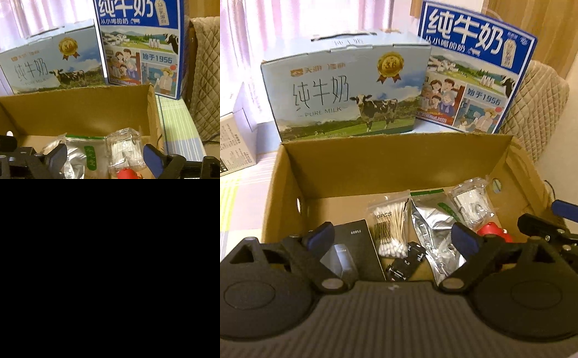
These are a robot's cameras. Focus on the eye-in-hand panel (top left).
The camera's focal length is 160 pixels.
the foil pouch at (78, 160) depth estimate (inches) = 10.2
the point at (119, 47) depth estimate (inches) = 16.9
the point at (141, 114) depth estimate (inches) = 11.7
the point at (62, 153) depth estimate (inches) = 4.5
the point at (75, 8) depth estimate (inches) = 46.6
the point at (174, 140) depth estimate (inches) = 12.4
